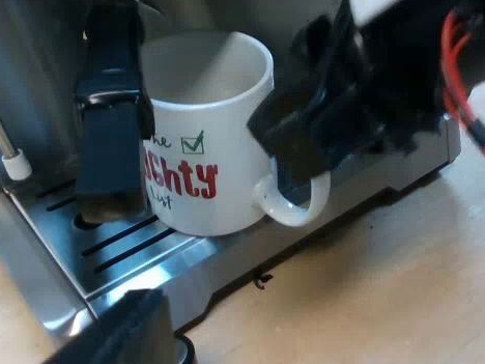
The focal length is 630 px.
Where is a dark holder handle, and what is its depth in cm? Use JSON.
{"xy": [110, 119], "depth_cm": 22.5}
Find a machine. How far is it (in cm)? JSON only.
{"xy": [39, 47], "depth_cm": 35.7}
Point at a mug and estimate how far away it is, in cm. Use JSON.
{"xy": [207, 119], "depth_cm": 31.1}
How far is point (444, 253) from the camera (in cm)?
43.9
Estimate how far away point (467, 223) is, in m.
0.461
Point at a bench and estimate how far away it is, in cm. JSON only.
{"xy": [412, 264], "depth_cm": 43.2}
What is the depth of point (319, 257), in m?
0.434
